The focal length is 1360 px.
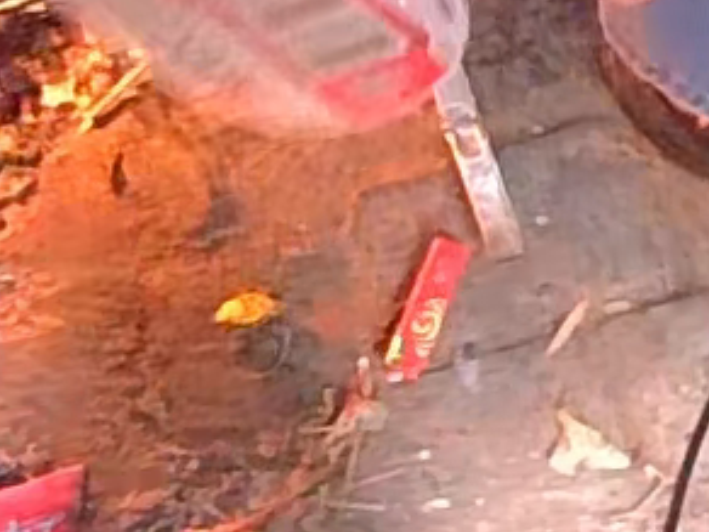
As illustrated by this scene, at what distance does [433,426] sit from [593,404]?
95 millimetres

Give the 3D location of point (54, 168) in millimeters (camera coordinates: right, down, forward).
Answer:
(-188, -61, 865)

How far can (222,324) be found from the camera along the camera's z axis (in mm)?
821

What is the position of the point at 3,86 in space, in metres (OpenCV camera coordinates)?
(-0.223, -0.114, 0.878)

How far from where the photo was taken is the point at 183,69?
0.756 m

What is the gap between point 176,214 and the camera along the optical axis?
2.778 feet

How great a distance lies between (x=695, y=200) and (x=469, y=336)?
163 mm

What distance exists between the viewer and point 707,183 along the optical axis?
83.0cm

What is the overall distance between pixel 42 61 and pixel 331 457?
12.47 inches

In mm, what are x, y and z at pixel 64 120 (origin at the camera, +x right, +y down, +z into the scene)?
(-184, -92, 873)

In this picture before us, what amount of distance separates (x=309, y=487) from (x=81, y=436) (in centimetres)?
13.9

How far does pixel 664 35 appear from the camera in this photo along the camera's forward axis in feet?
2.257

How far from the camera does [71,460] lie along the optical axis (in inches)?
31.61

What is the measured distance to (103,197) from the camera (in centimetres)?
85.4

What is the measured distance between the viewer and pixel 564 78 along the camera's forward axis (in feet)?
2.824

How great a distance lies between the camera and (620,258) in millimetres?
819

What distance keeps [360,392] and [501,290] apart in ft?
0.344

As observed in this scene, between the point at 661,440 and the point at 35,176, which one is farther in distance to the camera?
the point at 35,176

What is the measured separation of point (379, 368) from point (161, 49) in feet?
0.733
